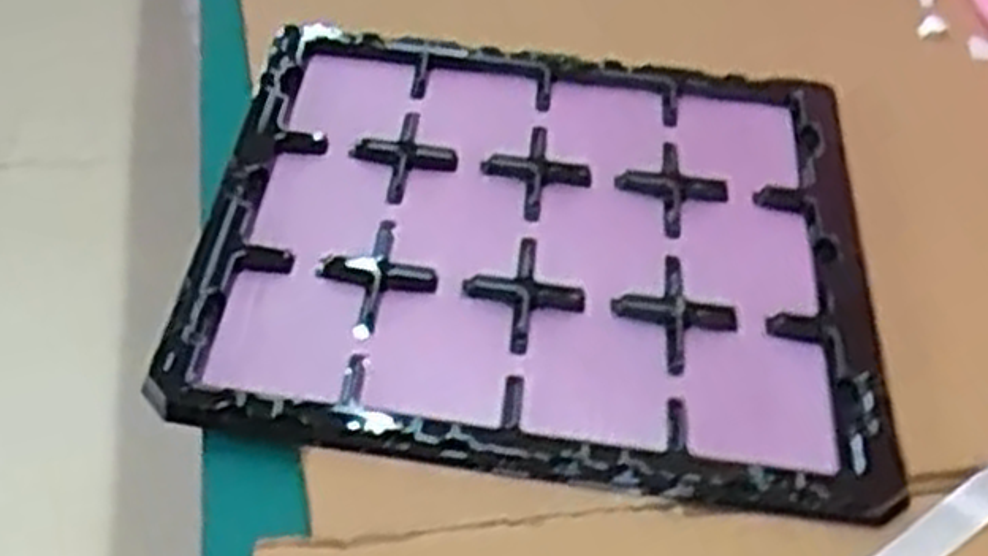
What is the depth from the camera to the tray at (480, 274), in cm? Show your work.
Edge pixels: (143, 386), (909, 478)
True size across the line of sight: about 44.9 cm
Size in pixels = sqrt((909 - 143)^2 + (478 - 386)^2) = 772 px
Focal length: about 1230 px
Depth = focal length * true size / size in pixels = 1230 * 44.9 / 772 = 71.5 cm
